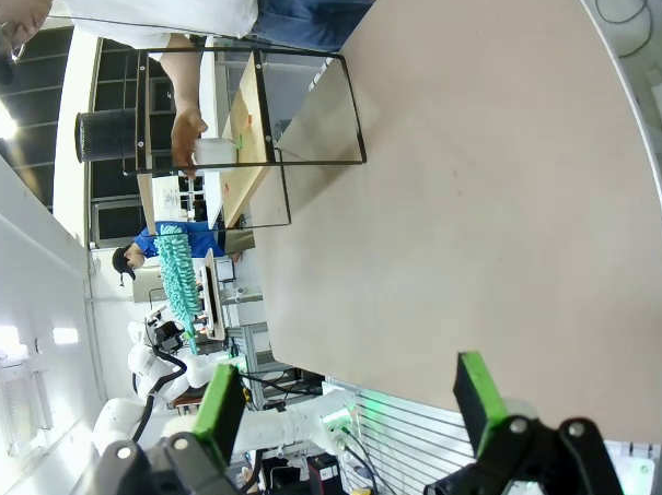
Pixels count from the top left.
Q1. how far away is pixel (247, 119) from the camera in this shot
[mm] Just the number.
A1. 618

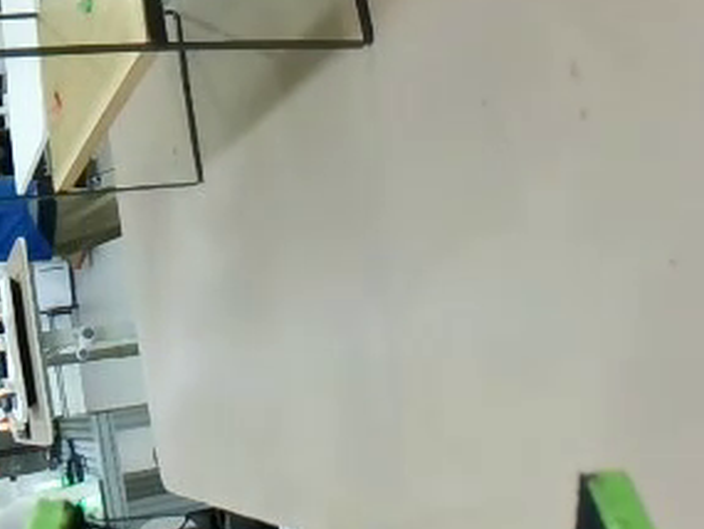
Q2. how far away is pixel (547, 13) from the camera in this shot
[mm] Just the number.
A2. 447

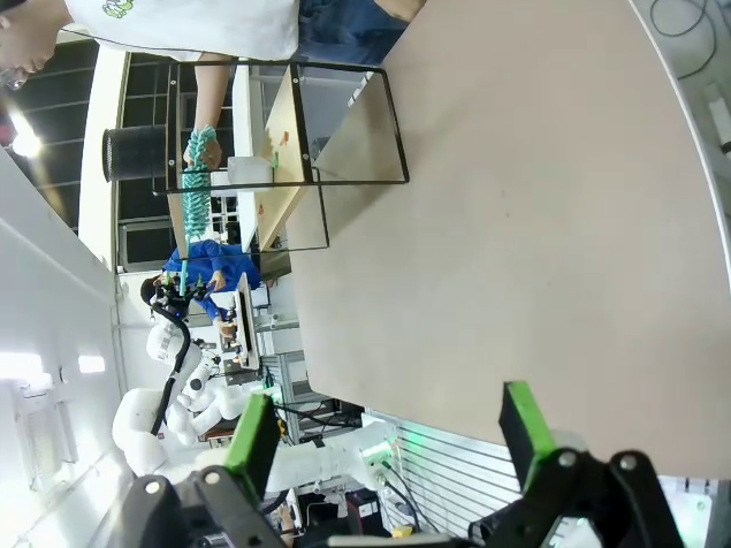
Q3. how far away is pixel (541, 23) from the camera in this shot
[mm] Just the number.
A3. 331

